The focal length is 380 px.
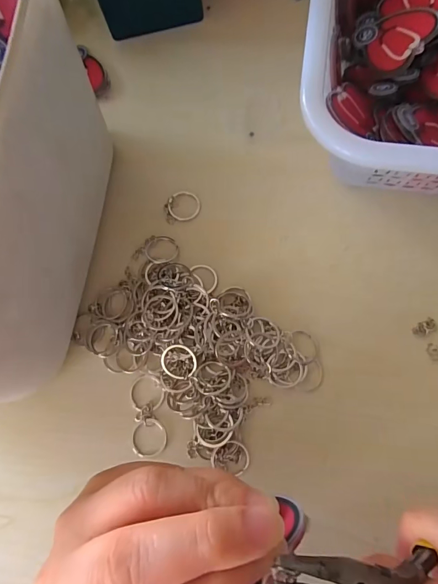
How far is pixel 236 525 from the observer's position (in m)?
0.108

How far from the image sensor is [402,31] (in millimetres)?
266

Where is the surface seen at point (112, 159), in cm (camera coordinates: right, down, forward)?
(-8.4, -10.4, 29.8)

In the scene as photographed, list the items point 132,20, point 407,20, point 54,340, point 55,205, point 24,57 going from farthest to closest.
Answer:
point 132,20
point 407,20
point 54,340
point 55,205
point 24,57

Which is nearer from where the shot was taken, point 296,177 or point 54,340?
point 54,340

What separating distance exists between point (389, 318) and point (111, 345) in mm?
197

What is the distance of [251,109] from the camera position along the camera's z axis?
1.023 feet

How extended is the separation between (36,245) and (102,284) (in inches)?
3.71

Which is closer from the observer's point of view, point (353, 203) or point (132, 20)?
point (353, 203)

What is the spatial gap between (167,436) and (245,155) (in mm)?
220

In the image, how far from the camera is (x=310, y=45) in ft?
0.734

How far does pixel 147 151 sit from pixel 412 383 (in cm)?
26.0

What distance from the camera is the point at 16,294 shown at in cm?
18.2

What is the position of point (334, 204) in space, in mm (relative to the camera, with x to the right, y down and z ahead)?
(87, -66, 281)

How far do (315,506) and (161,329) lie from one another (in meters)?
0.150

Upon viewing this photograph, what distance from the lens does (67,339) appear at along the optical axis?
0.850ft

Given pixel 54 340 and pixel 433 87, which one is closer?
pixel 54 340

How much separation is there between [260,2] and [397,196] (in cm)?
22.4

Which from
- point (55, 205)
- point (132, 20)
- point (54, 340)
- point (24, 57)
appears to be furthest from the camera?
point (132, 20)

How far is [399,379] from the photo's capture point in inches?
9.92

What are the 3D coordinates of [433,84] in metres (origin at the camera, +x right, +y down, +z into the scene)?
(0.160, -0.154, 0.276)

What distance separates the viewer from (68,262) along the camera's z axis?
0.229m

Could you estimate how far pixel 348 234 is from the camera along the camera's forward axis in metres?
0.274
